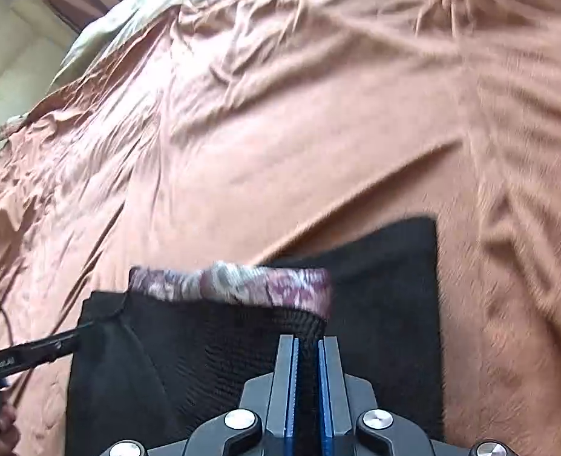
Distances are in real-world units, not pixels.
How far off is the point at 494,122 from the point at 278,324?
0.492 feet

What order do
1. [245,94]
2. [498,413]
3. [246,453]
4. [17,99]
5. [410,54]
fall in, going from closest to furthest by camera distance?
[246,453]
[498,413]
[410,54]
[245,94]
[17,99]

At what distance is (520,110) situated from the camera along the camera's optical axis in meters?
0.17

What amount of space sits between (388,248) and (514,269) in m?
0.06

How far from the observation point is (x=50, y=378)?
32.4 cm

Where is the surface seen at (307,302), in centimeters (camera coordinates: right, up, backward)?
(1.1, -3.0, -14.9)

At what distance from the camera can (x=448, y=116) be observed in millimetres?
193

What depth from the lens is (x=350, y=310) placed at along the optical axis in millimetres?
154

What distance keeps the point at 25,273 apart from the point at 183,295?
0.49 meters

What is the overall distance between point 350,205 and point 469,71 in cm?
11.6

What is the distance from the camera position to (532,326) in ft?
0.39

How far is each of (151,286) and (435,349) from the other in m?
0.16

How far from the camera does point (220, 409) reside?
0.15 m

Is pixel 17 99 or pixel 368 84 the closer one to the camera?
pixel 368 84

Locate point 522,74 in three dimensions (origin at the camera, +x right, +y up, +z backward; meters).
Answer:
(0.137, 0.092, -0.174)

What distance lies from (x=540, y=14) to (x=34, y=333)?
60.4cm

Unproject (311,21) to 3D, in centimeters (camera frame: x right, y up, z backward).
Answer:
(2.6, 19.9, -32.6)

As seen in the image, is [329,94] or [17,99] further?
[17,99]

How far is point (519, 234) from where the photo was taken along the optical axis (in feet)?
0.45

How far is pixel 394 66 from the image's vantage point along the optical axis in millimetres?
242

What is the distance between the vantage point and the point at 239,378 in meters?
0.15

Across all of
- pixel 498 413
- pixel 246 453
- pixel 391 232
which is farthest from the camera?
pixel 391 232
